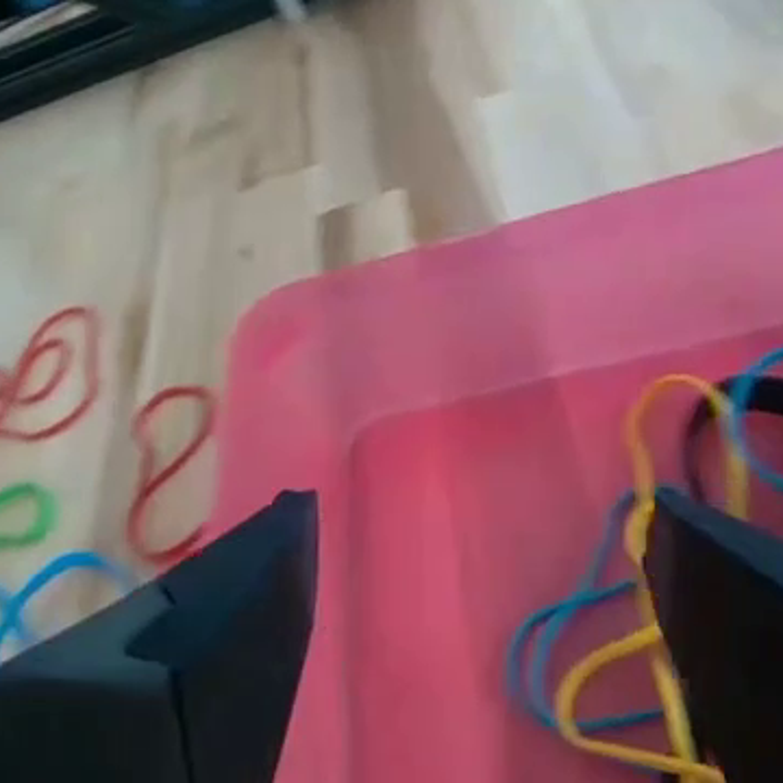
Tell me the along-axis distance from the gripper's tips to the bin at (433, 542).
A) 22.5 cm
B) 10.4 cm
B
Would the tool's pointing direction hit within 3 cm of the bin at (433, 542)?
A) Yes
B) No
B
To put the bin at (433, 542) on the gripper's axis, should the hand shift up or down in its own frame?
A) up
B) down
B
